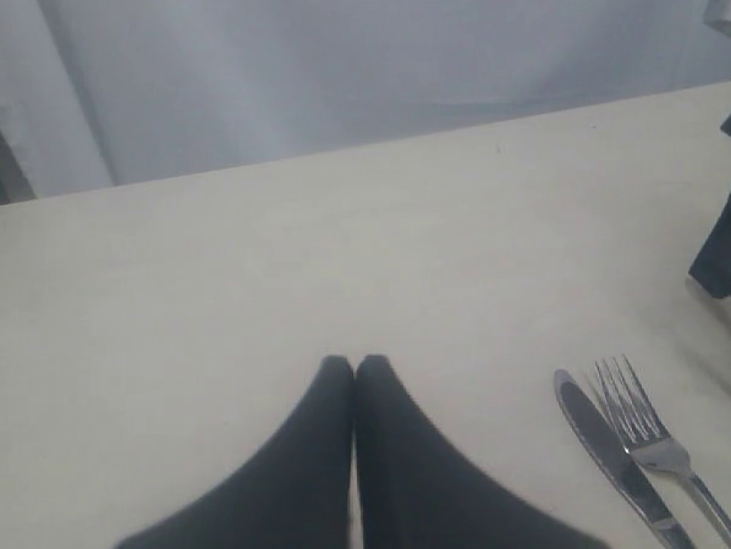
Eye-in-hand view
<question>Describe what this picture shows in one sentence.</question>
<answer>A knife and fork lie side by side at the lower right of a mostly bare, pale tabletop, with dark gripper fingers at the bottom, part of a dark object at the right edge and a light grey sheet behind.</answer>
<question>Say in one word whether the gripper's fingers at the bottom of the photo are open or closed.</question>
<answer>Closed</answer>
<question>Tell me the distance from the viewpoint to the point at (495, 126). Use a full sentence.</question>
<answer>The camera is separated from the point at (495, 126) by 0.675 metres.</answer>
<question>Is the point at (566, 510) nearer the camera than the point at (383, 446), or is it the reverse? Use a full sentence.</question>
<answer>Comparing how far the point at (566, 510) and the point at (383, 446) are from the camera, the nearer is the point at (383, 446).</answer>
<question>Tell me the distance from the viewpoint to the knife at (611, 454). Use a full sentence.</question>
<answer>Relative to the camera, the knife at (611, 454) sits at a depth of 0.318 metres.</answer>
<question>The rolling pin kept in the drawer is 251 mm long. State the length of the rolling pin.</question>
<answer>251 mm</answer>
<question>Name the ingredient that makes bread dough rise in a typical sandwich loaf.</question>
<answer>Yeast</answer>
